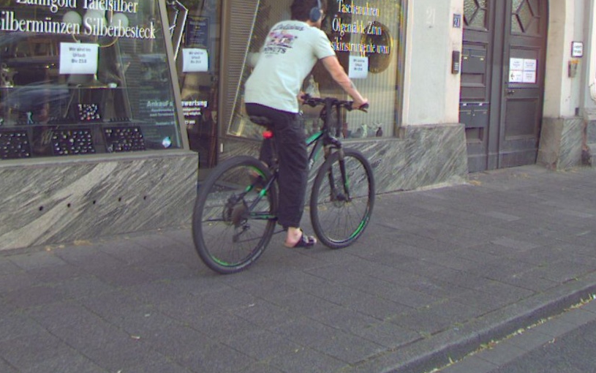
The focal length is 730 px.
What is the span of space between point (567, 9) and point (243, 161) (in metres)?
7.38

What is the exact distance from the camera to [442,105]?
8.28m

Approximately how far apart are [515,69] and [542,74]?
664mm

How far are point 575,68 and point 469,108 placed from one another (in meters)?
2.47

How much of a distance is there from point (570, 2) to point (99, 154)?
7625mm

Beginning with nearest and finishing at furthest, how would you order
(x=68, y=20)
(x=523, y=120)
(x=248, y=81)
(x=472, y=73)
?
(x=248, y=81), (x=68, y=20), (x=472, y=73), (x=523, y=120)

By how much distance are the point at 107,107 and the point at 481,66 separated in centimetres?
490

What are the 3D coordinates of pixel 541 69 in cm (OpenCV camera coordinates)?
(341, -160, 1043)

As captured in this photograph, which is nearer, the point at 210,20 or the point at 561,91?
the point at 210,20

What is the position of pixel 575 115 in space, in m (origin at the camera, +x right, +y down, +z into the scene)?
(3.87, -0.98, 10.53)

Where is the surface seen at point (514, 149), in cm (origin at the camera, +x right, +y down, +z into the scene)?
(287, -51, 1004)

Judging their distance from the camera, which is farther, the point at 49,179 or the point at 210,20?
the point at 210,20

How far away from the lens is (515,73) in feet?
32.6

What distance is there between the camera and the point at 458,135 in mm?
8437

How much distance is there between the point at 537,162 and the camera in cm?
1019

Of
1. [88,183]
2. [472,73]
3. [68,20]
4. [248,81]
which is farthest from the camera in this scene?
[472,73]

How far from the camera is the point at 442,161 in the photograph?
826 centimetres

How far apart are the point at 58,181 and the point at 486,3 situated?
630 cm

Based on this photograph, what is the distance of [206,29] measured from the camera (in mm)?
6798

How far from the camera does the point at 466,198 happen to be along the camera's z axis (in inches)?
295

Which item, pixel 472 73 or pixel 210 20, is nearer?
pixel 210 20

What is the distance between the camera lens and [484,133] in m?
9.52

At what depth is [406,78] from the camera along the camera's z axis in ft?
25.3
